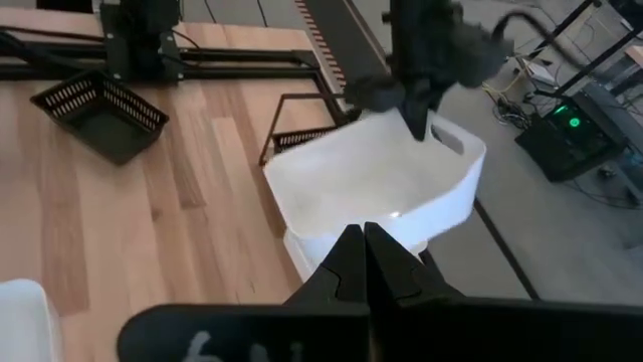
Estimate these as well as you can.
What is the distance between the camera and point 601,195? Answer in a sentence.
The depth is 262.8 centimeters.
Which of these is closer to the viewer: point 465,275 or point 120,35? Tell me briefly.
point 120,35
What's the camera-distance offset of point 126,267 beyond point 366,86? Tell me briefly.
Something like 14.5 centimeters.
